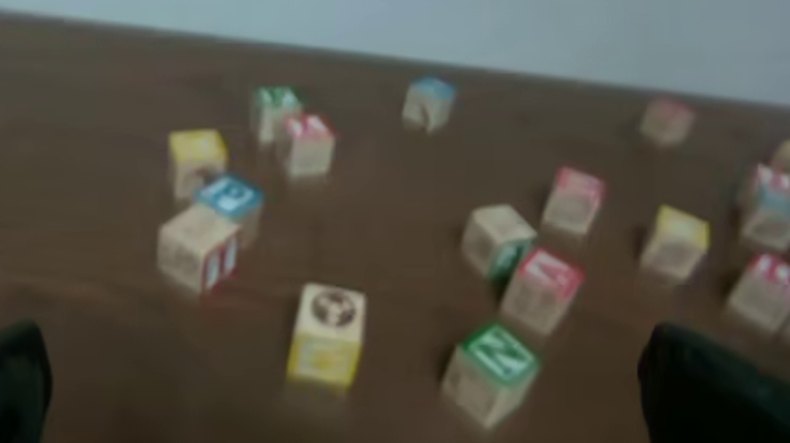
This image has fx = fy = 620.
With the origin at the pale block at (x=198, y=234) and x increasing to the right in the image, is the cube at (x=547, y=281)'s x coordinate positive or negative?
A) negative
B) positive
B)
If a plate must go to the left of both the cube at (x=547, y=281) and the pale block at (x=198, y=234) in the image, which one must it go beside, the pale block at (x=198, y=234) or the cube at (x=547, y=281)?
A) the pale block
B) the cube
A)
